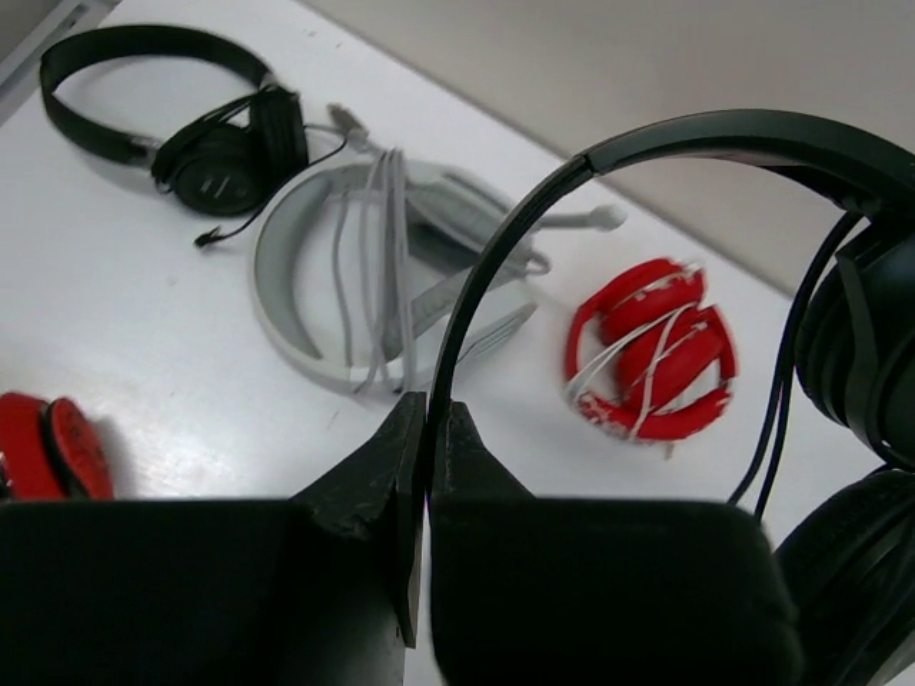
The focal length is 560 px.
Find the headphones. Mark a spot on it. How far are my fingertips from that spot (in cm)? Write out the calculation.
Where the fingertips would meet: pixel (434, 411), depth ≈ 14.9 cm
Headphones: pixel (223, 167), depth ≈ 38.3 cm
Forward = object depth - fingertip depth = 38.3 - 14.9 = 23.4 cm
Right of the fingertips ≈ -15.4 cm
Down from the fingertips ≈ -14.0 cm
Total distance = √(forward² + right² + down²) = √(23.4² + (-15.4)² + (-14.0)²) = 31.3 cm
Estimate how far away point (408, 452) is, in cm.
10.3
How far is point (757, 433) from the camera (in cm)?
53.2
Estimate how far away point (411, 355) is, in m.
0.371
